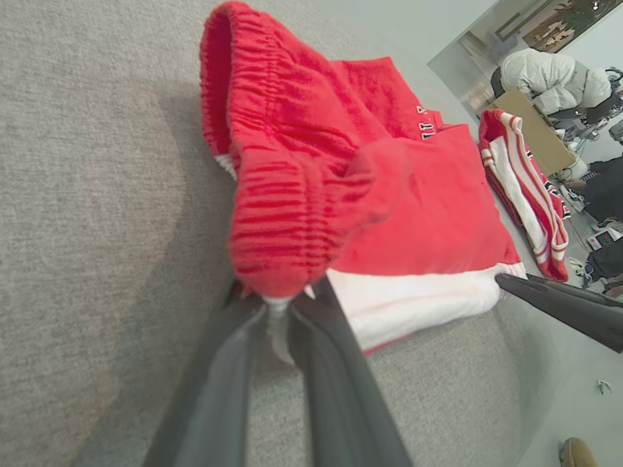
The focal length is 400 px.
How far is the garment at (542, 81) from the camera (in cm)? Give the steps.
Actual span ≈ 74.0 cm
Edges: (501, 74), (610, 94)
Apparent span = √((610 − 501)² + (94 − 74)²) = 111 px
Distance = focal length × actual span ÷ apparent span = 400 × 74.0 ÷ 111 = 266.7 cm
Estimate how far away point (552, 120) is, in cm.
273.5
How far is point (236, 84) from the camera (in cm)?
14.1
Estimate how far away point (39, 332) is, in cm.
10.1
